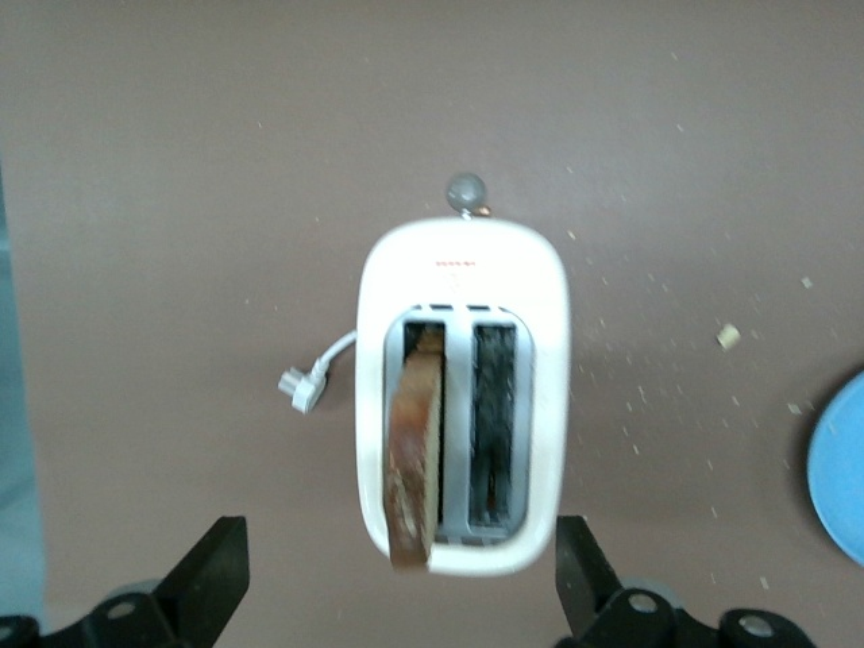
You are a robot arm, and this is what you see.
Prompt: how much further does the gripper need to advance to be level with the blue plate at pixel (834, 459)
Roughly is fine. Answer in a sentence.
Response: In the gripper's forward direction, the gap from the tips to the blue plate measures 26 centimetres.

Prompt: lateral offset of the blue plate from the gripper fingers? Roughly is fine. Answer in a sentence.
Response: The left/right gap between the gripper fingers and the blue plate measures 34 centimetres right.

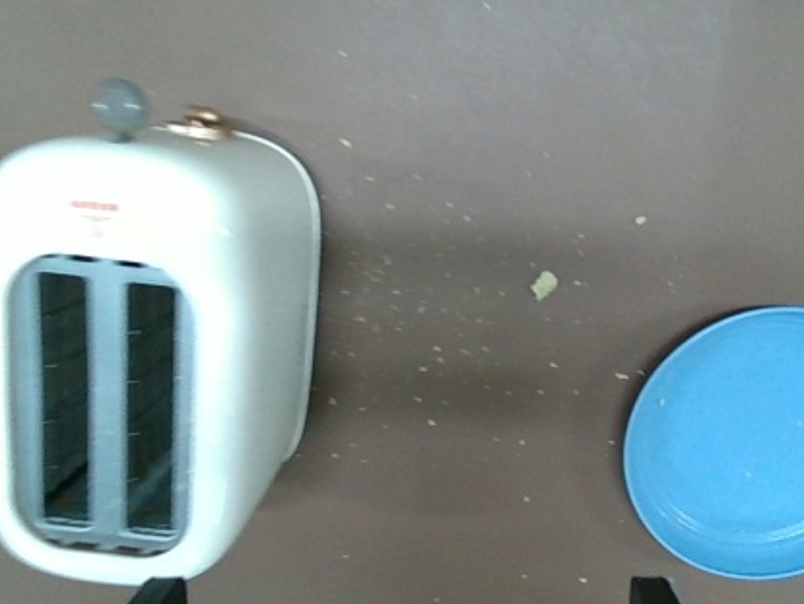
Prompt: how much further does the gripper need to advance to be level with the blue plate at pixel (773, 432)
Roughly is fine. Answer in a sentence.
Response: In the gripper's forward direction, the gap from the tips to the blue plate measures 35 centimetres.

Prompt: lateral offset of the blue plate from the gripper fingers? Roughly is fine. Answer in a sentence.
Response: The left/right gap between the gripper fingers and the blue plate measures 23 centimetres right.

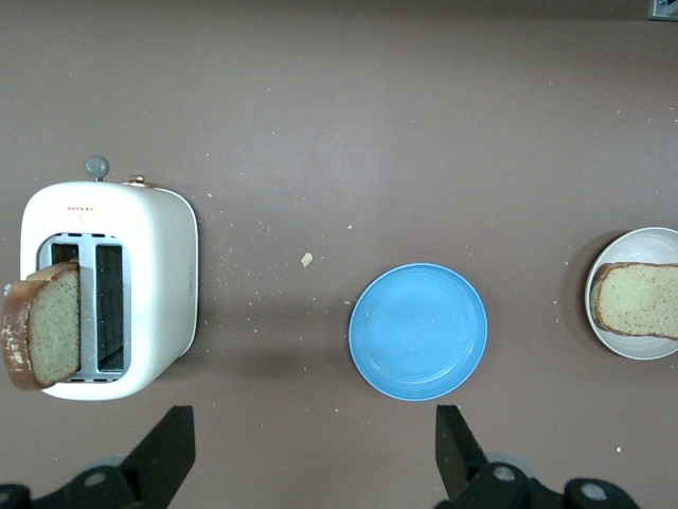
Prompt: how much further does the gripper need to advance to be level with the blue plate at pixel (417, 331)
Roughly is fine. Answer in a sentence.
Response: In the gripper's forward direction, the gap from the tips to the blue plate measures 42 centimetres.

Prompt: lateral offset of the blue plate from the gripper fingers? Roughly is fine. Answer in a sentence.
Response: The left/right gap between the gripper fingers and the blue plate measures 12 centimetres right.

